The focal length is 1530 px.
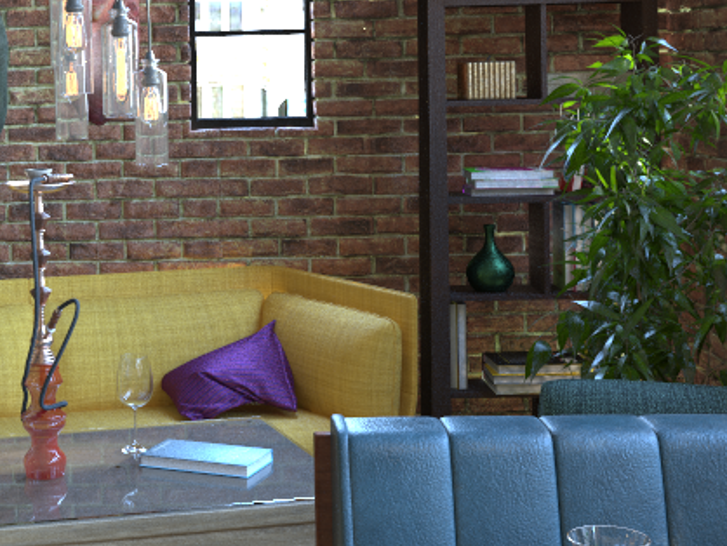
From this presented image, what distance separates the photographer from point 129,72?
11.2 ft

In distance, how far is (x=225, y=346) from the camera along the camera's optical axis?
15.7 feet

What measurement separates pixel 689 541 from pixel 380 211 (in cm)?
261

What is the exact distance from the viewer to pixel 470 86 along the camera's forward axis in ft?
15.8

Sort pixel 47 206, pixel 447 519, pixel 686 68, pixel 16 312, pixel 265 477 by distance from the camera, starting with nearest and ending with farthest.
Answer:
pixel 447 519, pixel 265 477, pixel 686 68, pixel 16 312, pixel 47 206

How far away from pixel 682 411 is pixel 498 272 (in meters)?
1.29

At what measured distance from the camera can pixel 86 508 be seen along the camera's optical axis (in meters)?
3.27

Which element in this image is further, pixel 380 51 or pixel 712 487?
pixel 380 51

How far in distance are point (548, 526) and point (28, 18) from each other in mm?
2954

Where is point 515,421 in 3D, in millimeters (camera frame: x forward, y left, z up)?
(2748, -251, -248)

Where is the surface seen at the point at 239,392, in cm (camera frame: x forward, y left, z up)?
(462, 37, -35)

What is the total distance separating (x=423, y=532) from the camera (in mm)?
2635

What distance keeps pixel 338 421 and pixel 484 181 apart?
227cm

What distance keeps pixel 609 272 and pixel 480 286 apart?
902mm

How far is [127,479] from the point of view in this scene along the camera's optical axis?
3.51 m

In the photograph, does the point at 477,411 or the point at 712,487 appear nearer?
the point at 712,487

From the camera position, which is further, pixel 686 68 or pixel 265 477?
pixel 686 68

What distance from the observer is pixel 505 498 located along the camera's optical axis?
2657 millimetres

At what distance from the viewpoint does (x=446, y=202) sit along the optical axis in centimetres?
484

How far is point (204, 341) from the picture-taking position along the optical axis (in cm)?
487

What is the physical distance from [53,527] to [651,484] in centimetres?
122

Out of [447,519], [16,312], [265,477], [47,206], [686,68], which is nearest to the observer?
[447,519]

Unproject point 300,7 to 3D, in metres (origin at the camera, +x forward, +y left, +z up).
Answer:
(5.18, 0.21, 0.89)
